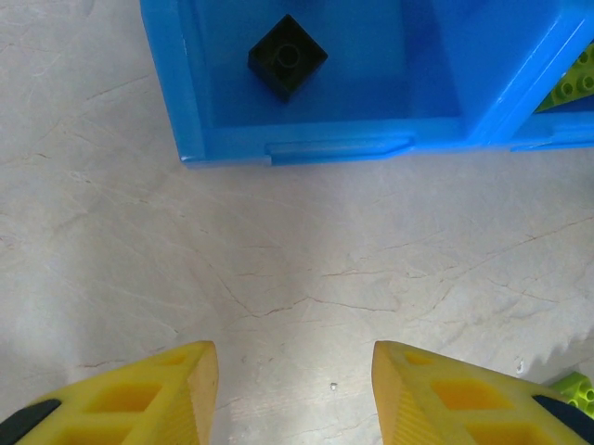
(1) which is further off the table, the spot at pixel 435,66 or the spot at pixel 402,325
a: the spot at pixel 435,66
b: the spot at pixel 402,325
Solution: a
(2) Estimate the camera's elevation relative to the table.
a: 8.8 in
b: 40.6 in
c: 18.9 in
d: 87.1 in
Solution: a
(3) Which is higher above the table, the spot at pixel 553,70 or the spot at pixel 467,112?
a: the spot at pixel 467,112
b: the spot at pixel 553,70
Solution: b
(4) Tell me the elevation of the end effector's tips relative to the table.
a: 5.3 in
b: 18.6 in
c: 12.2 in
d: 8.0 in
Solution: a
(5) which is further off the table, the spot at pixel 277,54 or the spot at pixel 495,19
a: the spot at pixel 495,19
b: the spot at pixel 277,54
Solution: a
